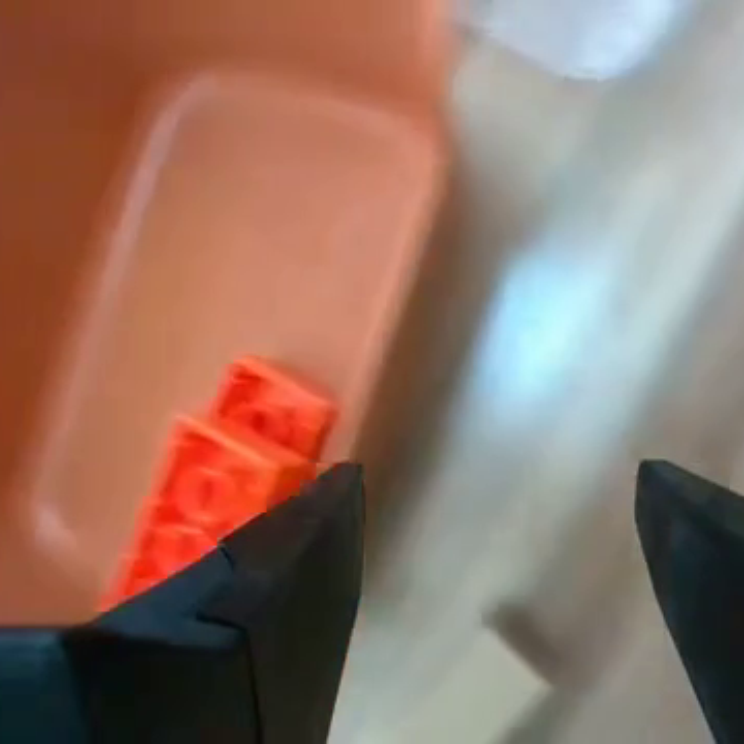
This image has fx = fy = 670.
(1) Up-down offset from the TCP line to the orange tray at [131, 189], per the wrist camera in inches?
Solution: up: 1.5 in
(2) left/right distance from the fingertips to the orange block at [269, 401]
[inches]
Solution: left: 2.3 in
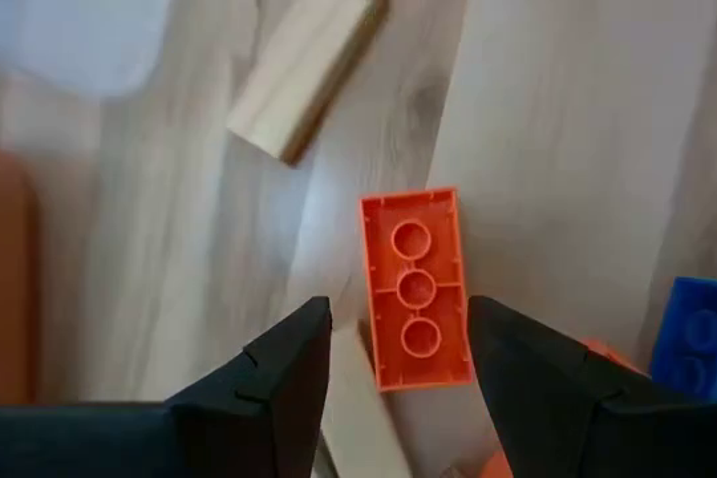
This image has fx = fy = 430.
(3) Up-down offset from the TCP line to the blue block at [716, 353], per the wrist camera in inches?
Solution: down: 0.8 in
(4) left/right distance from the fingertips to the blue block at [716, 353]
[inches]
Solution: right: 3.9 in
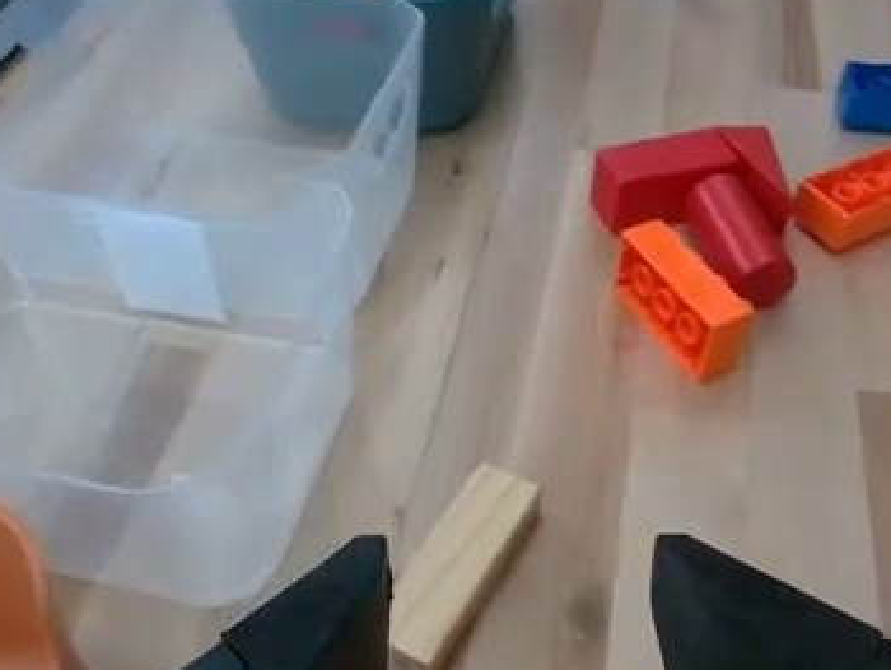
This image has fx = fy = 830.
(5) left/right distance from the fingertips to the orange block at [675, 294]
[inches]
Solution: right: 3.3 in
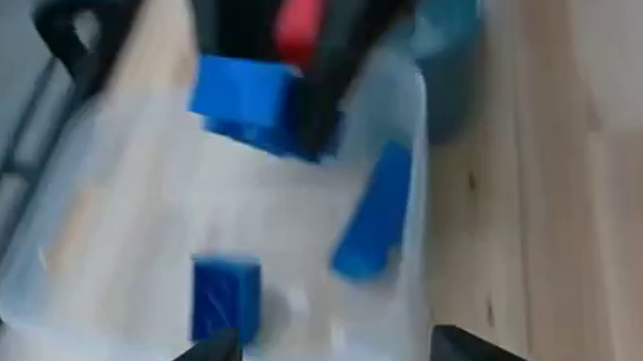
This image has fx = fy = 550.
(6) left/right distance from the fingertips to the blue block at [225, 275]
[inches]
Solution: left: 1.6 in
